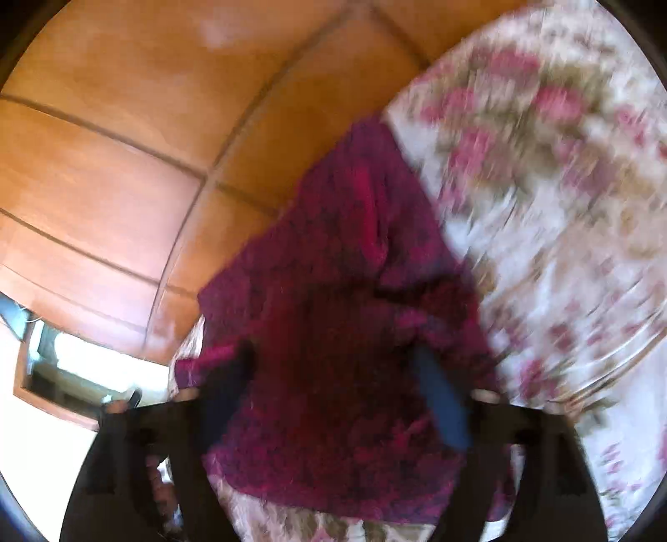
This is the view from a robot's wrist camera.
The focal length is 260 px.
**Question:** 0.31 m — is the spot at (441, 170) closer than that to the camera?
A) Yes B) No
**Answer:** A

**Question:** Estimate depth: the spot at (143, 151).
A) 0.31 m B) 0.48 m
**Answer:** A

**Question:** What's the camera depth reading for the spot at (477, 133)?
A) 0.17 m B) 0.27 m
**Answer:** A

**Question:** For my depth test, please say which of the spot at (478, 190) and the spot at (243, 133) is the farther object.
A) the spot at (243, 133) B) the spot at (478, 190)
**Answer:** A

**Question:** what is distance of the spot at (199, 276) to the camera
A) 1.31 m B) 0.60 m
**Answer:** B

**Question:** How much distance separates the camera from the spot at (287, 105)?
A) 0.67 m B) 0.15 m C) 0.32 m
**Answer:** C

